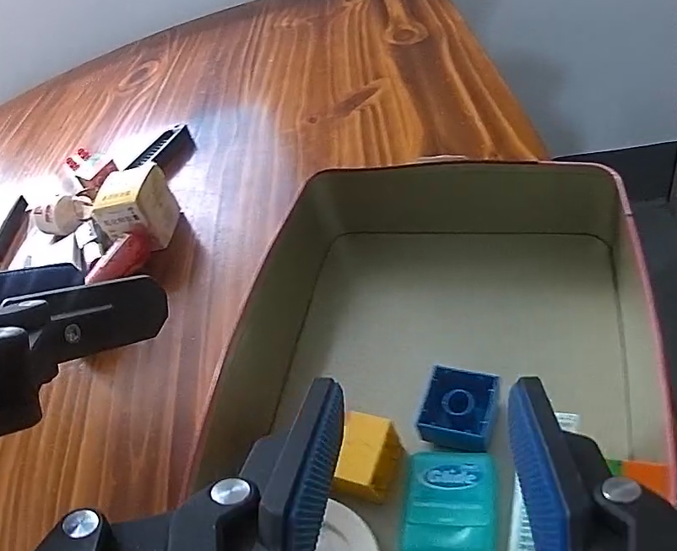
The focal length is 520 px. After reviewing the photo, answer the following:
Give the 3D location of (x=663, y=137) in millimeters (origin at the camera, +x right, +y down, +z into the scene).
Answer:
(795, -345, 1071)

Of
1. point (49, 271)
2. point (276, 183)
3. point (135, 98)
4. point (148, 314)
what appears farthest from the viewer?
point (135, 98)

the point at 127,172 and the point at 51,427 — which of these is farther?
the point at 127,172

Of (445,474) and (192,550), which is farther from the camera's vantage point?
(445,474)

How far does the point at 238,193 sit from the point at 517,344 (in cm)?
25.2

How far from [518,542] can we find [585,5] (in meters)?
1.01

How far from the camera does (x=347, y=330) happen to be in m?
0.29

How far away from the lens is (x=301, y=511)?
0.260 feet

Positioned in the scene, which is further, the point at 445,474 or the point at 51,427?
the point at 51,427

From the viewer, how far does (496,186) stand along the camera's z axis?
10.97 inches

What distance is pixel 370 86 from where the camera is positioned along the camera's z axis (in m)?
0.47

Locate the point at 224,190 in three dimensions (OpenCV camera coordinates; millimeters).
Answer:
(-94, -68, 415)

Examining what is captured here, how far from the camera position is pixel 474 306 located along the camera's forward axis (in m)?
0.28

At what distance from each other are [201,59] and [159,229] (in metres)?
0.36

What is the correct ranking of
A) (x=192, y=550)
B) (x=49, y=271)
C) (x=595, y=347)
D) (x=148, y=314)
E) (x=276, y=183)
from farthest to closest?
1. (x=276, y=183)
2. (x=595, y=347)
3. (x=49, y=271)
4. (x=148, y=314)
5. (x=192, y=550)

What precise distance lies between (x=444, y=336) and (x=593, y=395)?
8.4 cm

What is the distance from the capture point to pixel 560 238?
0.954 ft

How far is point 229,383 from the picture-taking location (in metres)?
0.23

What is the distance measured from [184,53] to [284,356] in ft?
1.87

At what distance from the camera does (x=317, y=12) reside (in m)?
0.65

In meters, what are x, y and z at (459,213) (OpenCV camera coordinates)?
(0.071, -0.037, 0.301)

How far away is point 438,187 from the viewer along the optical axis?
11.40 inches

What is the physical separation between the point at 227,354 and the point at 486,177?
167 millimetres
